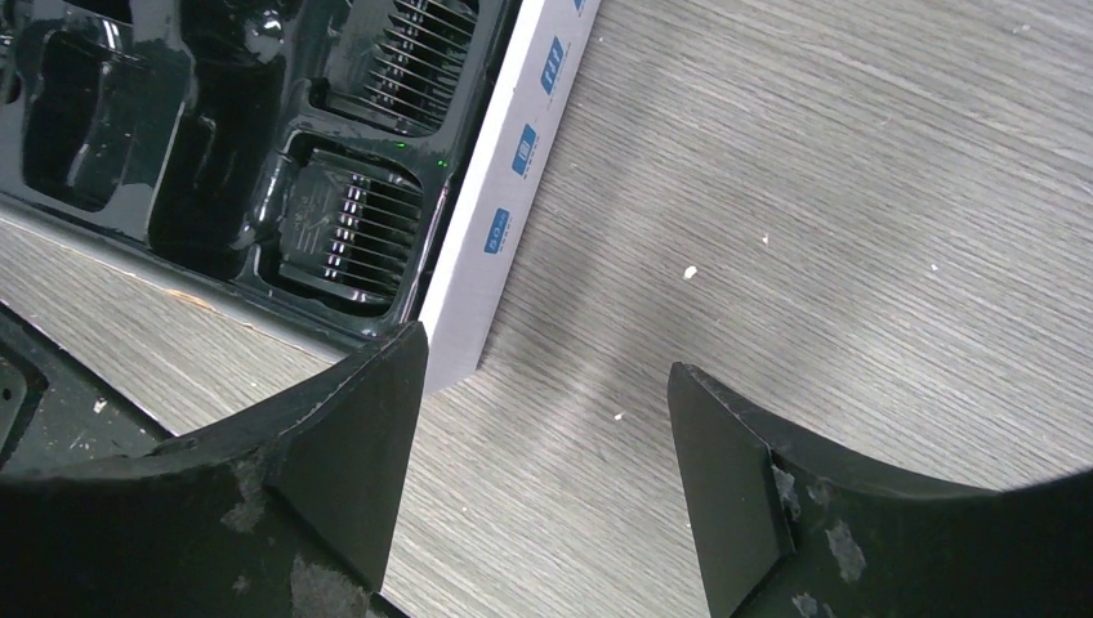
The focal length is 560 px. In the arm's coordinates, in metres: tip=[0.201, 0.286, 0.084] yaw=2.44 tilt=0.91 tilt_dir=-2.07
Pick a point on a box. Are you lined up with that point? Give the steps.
Box: pixel (453, 305)
Spot straight below the gripper: (589, 353)
Error right in the image: about -0.034 m
Error up in the image: about 0.018 m
Image right, in the arm's axes = (cos(yaw), sin(yaw)) = (cos(2.44), sin(2.44)) = (-0.764, 0.645)
Image up, in the arm's axes = (-sin(yaw), cos(yaw)) = (-0.645, -0.764)
Move = error right * image right + error up * image up = -0.034 * (-0.764, 0.645) + 0.018 * (-0.645, -0.764) = (0.014, -0.036) m
Target = tip + move = (0.201, 0.286) + (0.014, -0.036) = (0.215, 0.250) m
Distance to move = sqrt(0.014^2 + (-0.036)^2) = 0.039 m
Lined up (within 0.02 m)? 0.039 >= 0.02, so no
